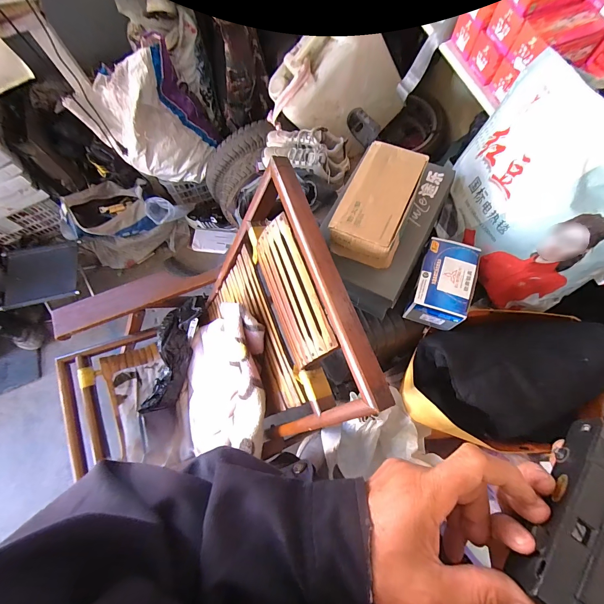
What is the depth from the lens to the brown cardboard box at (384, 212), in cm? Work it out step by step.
Opposite edges: (395, 146), (353, 260)
Actual size parallel to the image plane ~ 21.3 cm
Size in the image = sqrt((395 - 353)**2 + (260 - 146)**2) = 121 px
Focal length ~ 310 px
Distance from the camera = focal length * actual size / size in the image = 310 * 21.3 / 121 = 54.6 cm
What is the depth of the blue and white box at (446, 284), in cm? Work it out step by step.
Opposite edges: (458, 242), (431, 327)
Actual size parallel to the image plane ~ 16.6 cm
Size in the image = sqrt((458 - 431)**2 + (327 - 242)**2) = 89 px
Distance from the camera = focal length * actual size / size in the image = 310 * 16.6 / 89 = 57.8 cm
